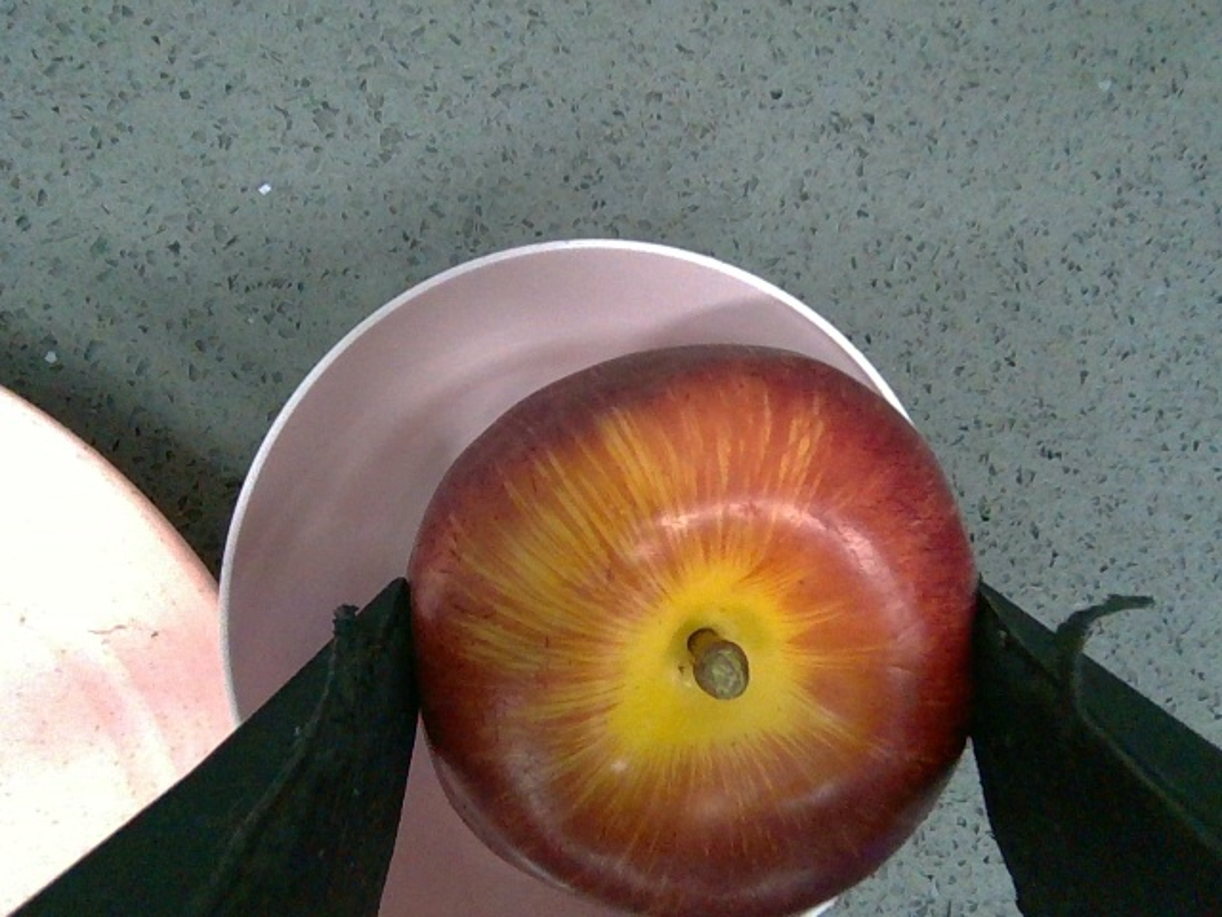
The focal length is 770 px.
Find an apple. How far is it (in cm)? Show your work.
Position in the image: (694, 572)
Edges: (415, 631), (969, 631)
Size in pixels = 969 − 415 = 554 px
Real size ≈ 6.4 cm
Distance = focal length × real size / size in pixels = 770 × 6.4 / 554 = 8.9 cm
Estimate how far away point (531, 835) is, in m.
0.085
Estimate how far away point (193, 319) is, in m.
0.159
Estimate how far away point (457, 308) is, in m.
0.127
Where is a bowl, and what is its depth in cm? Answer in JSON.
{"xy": [358, 449], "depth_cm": 13.0}
